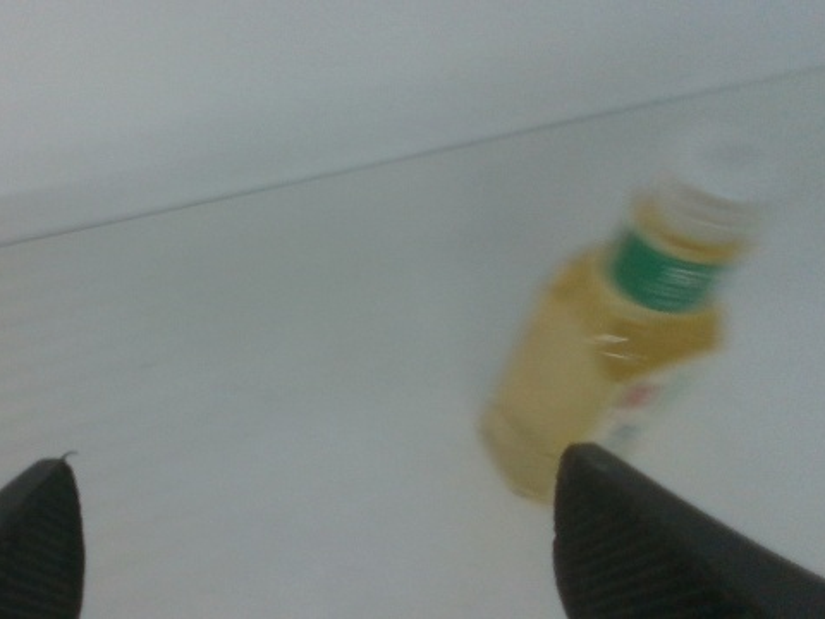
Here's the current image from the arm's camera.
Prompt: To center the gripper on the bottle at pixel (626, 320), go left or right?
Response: Right.

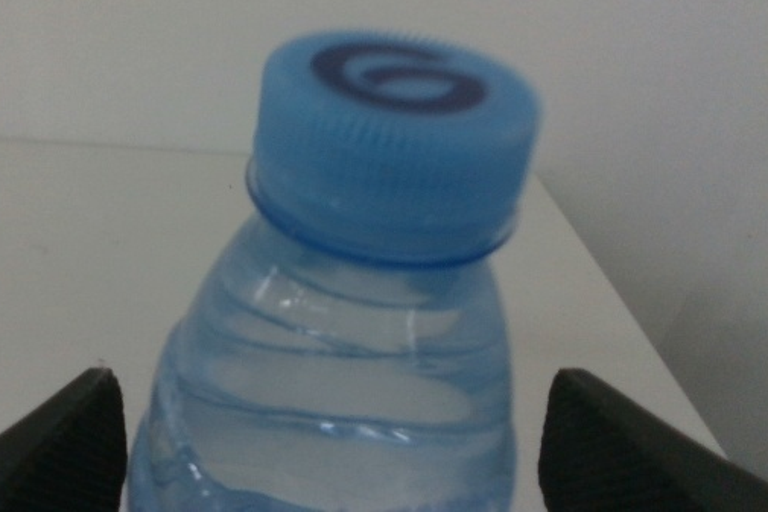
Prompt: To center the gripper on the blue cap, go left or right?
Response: Right.

